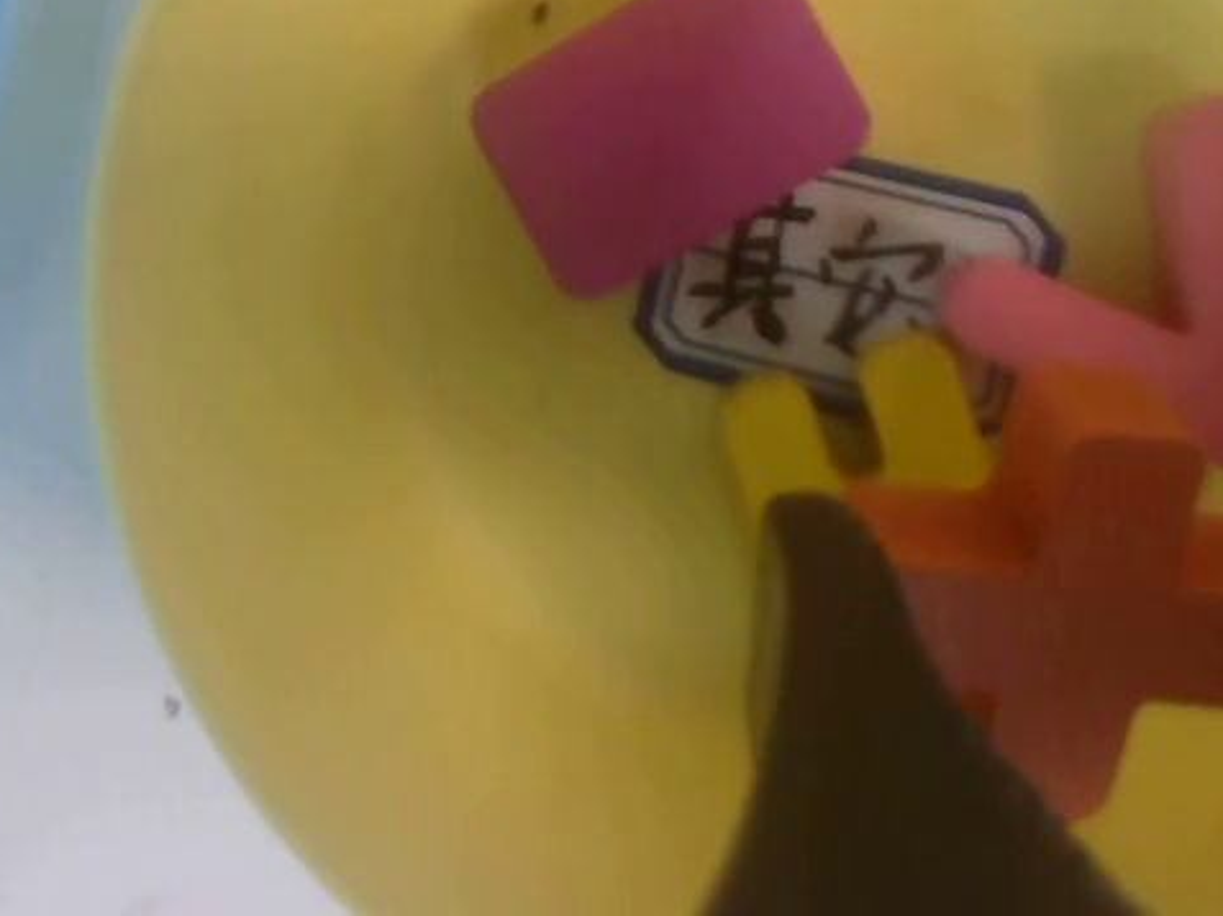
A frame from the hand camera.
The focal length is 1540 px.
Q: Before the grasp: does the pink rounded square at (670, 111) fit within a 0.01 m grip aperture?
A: No
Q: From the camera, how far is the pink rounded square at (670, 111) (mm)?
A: 145 mm
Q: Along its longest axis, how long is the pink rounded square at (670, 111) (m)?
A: 0.033 m
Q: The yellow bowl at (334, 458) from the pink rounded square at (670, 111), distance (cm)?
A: 4.6 cm
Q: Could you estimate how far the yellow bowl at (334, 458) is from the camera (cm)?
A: 14.8 cm
